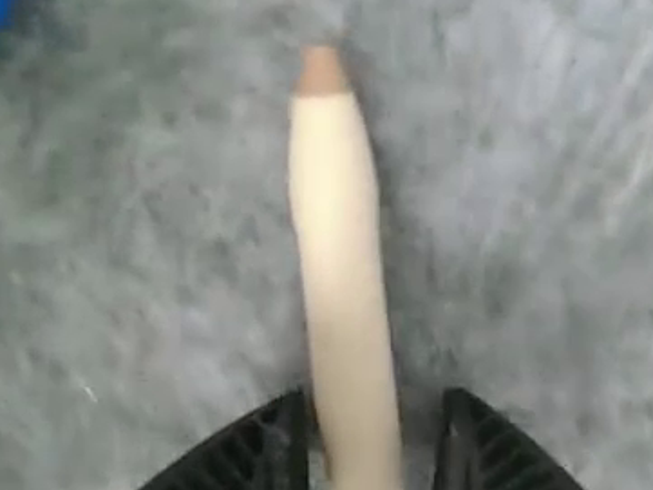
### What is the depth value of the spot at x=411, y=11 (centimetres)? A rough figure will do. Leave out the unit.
11

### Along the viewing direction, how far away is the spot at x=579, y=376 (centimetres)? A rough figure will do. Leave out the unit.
12

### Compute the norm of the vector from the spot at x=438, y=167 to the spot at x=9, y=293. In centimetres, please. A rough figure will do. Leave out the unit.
7

